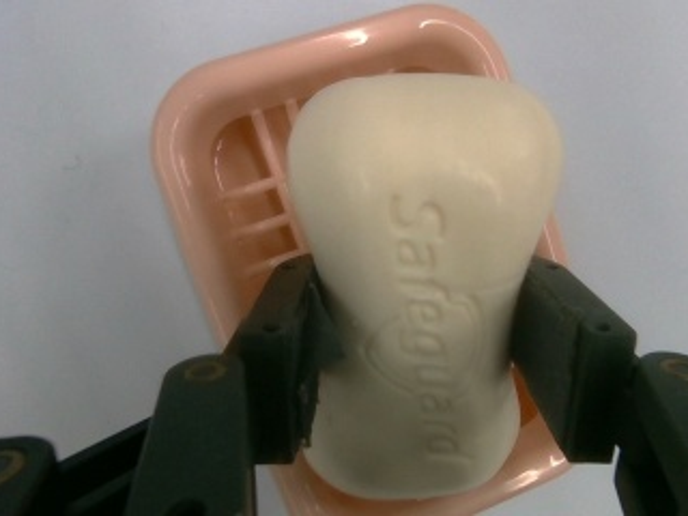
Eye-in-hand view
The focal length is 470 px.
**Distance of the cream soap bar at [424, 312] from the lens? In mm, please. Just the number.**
78

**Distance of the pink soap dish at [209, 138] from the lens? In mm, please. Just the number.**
116

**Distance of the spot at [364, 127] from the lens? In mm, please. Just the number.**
74

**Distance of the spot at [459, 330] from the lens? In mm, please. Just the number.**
80

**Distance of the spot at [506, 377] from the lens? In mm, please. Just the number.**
90

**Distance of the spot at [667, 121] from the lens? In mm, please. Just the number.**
154

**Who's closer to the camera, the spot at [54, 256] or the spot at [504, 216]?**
spot at [504, 216]

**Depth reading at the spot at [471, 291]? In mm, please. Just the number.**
78

